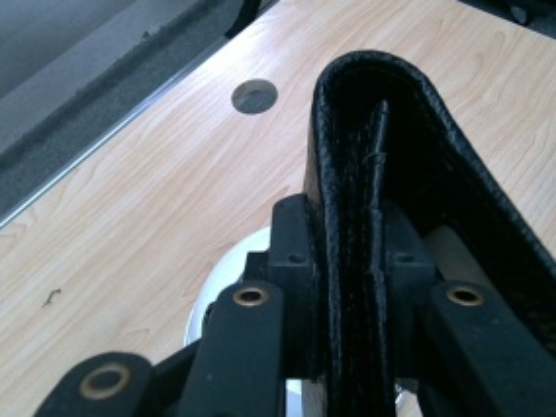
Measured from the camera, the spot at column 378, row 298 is 7.7 cm away.
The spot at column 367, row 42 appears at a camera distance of 47.0 cm.
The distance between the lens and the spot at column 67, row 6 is 155.4 cm.
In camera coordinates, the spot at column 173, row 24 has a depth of 144.5 cm.
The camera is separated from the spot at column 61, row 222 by 40.7 cm.
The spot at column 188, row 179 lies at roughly 41.1 cm from the camera.
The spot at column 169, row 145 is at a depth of 43.4 cm.
